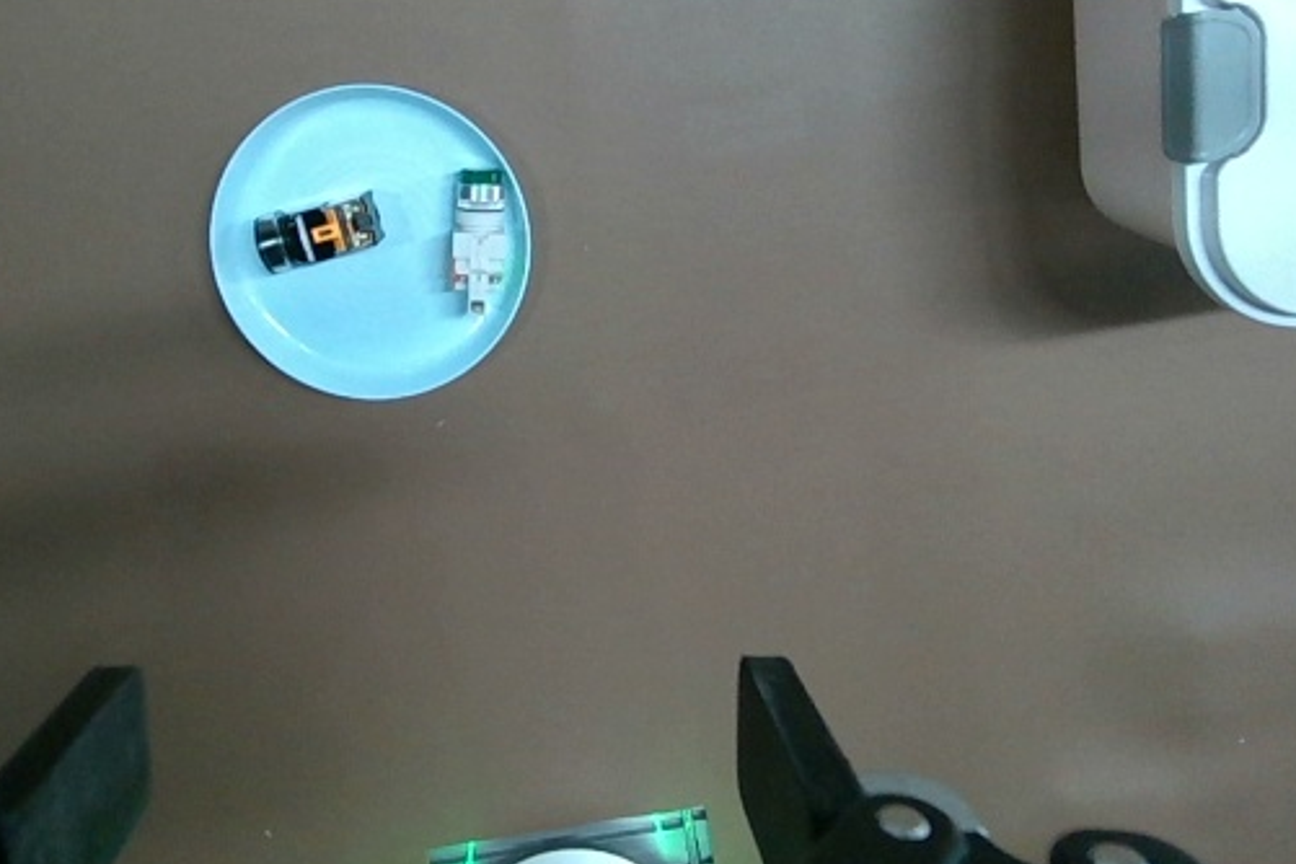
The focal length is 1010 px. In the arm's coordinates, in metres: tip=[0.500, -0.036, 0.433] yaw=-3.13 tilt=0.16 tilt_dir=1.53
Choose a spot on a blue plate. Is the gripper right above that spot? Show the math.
Blue plate: pixel (373, 329)
Going straight down, the gripper lands at: (499, 231)
Offset right in the picture ≈ -0.078 m
Offset up in the picture ≈ -0.063 m
Picture right, in the arm's axes = (cos(yaw), sin(yaw)) = (cos(-3.13), sin(-3.13)) = (-1.000, -0.012)
Picture up, in the arm's axes = (-sin(yaw), cos(yaw)) = (0.012, -1.000)
Move = offset right × picture right + offset up × picture up = -0.078 × (-1.000, -0.012) + (-0.063) × (0.012, -1.000) = (0.077, 0.064) m
Goal = tip + move = (0.500, -0.036) + (0.077, 0.064) = (0.577, 0.028) m
Distance to move = √(0.077² + 0.064²) = 0.100 m
Lined up (within 0.02 m)? 0.100 ≥ 0.02, so no
